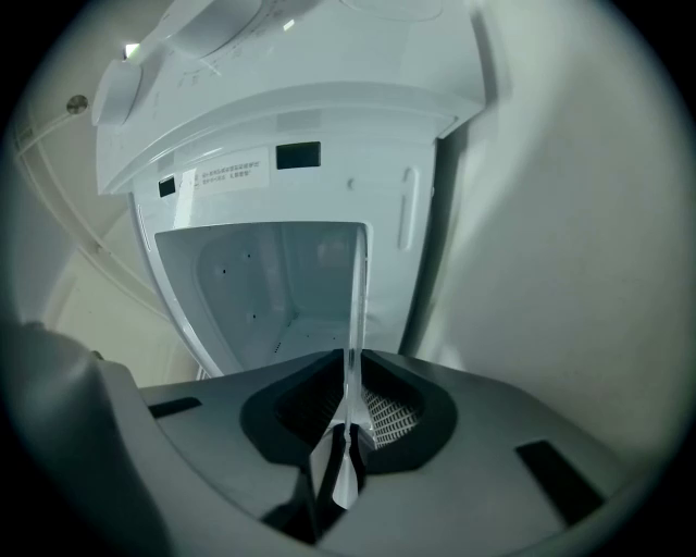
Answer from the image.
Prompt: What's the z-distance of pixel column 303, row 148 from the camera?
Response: 2.5in

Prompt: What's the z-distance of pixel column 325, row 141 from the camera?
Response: 2.4in

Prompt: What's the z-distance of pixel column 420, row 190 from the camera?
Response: 2.7in

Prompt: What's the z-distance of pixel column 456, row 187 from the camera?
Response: 3.0in

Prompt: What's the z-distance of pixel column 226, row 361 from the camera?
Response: 6.9in

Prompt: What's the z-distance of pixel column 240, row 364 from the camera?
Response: 8.1in

